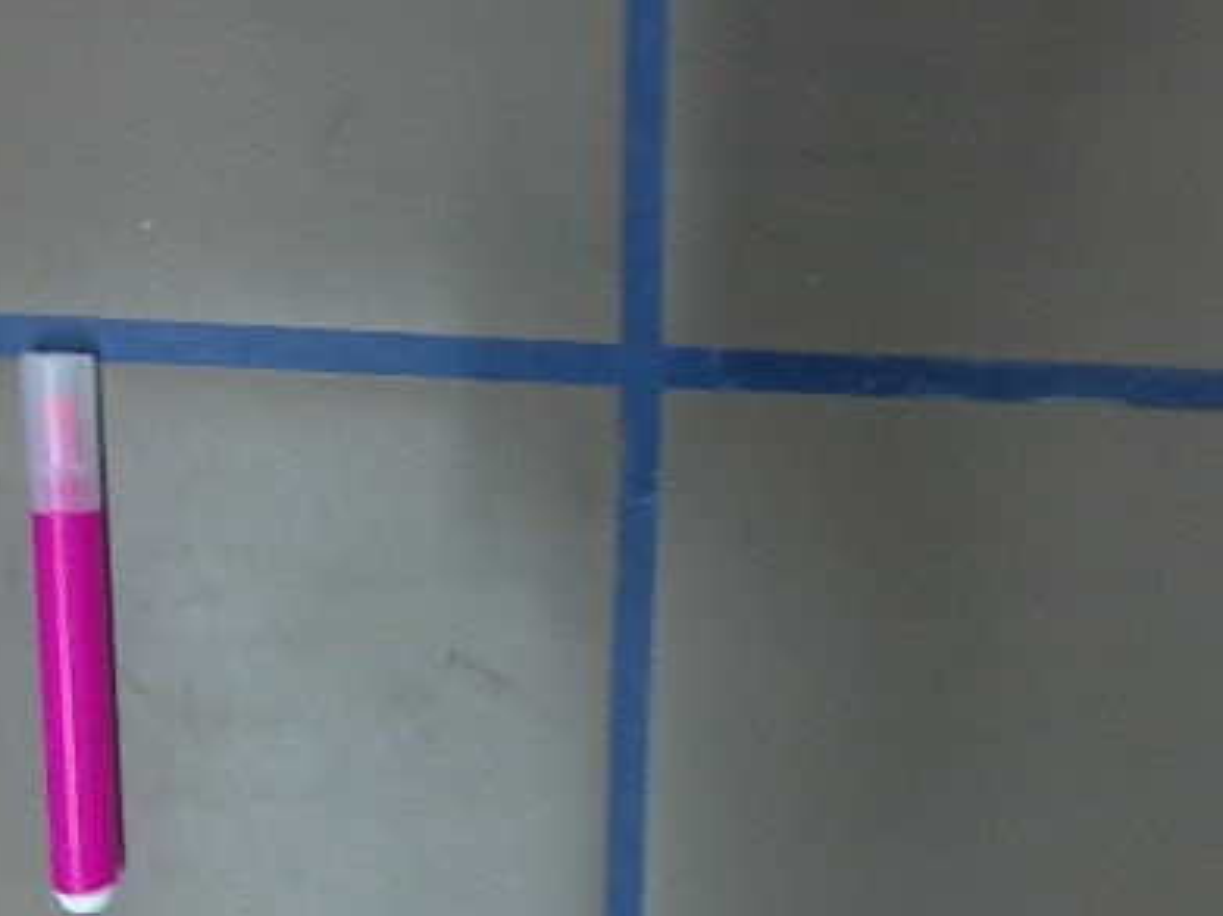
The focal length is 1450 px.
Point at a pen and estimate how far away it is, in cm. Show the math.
Pixel: (76, 636)
Edge pixels: (59, 350), (91, 912)
Size in the image = sqrt((91 - 59)^2 + (912 - 350)^2) = 563 px
Actual size: about 13.4 cm
Distance from the camera = focal length * actual size / size in the image = 1450 * 13.4 / 563 = 34.5 cm
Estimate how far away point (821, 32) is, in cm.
31.7
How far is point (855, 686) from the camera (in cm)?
35.3
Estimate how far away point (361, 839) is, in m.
0.35
